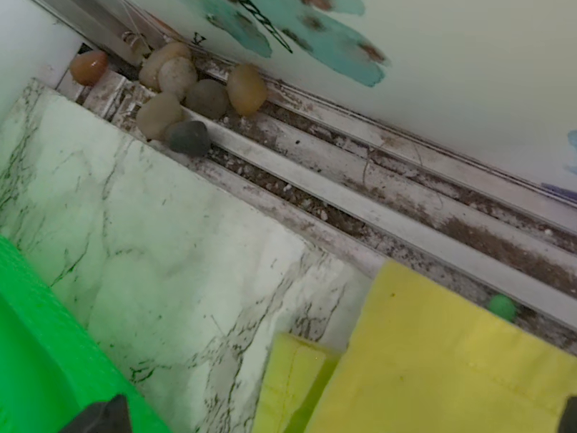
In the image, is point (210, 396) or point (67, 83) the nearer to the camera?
point (210, 396)

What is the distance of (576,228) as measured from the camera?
20.7 cm

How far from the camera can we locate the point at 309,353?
0.196m

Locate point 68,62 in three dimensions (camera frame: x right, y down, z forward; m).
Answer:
(-0.153, -0.102, 0.342)

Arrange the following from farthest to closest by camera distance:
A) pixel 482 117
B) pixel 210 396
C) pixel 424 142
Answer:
pixel 424 142, pixel 210 396, pixel 482 117

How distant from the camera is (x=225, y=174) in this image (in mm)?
264

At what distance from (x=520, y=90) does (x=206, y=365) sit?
163mm

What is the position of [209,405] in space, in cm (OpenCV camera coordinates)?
(-3.1, 7.2, 21.3)

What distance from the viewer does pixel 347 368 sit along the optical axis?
0.621ft

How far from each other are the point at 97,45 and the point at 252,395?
24.7cm

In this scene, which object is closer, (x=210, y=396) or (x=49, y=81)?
(x=210, y=396)

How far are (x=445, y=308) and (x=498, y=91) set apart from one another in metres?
0.076

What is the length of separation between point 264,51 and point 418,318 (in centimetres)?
15.1

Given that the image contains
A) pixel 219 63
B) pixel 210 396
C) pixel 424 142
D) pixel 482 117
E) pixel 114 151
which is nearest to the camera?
pixel 482 117

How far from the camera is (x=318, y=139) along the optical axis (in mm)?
274

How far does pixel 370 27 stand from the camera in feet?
0.543

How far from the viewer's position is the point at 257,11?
0.668 ft

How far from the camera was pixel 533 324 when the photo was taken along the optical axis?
0.620ft

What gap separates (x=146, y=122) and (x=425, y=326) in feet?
0.617

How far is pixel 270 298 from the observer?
213mm

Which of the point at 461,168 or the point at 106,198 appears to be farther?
the point at 106,198

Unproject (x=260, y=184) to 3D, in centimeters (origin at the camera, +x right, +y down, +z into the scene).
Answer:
(-1.3, -1.7, 25.5)
